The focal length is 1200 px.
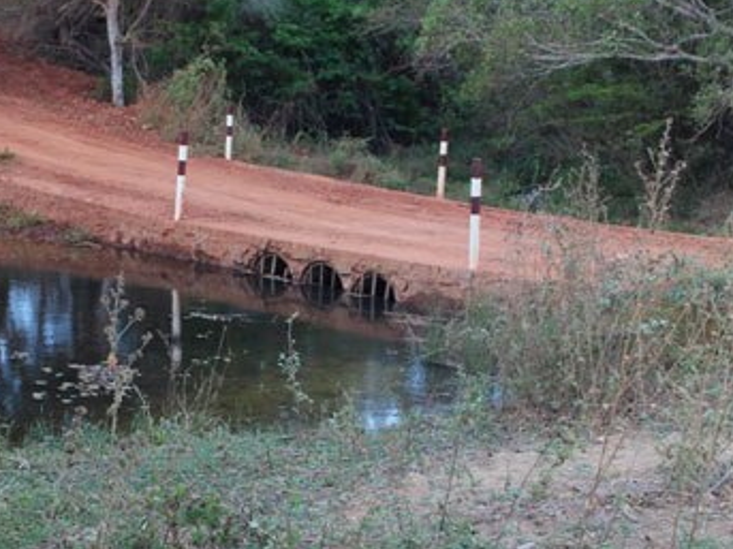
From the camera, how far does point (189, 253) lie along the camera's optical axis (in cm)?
1442

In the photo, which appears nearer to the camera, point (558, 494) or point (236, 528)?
point (236, 528)

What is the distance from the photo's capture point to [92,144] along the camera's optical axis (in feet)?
63.9

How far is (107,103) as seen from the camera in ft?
74.1

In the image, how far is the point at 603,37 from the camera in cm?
1754

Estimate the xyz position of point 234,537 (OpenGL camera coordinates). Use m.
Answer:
(-0.43, -0.86, -3.88)

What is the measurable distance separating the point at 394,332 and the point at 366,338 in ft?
1.25

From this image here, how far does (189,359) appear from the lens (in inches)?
390

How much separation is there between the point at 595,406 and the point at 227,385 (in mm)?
3165

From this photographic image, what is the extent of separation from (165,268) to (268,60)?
34.1 feet

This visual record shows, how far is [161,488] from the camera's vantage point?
161 inches

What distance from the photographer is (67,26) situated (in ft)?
83.7

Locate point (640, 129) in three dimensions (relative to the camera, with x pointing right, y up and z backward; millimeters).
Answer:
(4199, 2235, -19330)

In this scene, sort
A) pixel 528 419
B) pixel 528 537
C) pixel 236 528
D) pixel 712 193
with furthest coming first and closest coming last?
pixel 712 193 > pixel 528 419 > pixel 528 537 > pixel 236 528

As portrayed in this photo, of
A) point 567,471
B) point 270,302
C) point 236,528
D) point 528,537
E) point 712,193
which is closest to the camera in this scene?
point 236,528

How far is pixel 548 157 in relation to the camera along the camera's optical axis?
22515 mm

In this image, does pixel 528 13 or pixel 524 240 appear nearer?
pixel 524 240

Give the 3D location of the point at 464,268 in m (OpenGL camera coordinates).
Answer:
(0.99, 0.06, -12.44)

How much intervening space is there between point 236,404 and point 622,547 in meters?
4.40

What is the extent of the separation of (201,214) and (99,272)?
197 centimetres

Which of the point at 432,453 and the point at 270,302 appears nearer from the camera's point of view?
the point at 432,453

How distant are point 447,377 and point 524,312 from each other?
6.28 feet

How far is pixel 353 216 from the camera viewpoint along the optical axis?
613 inches
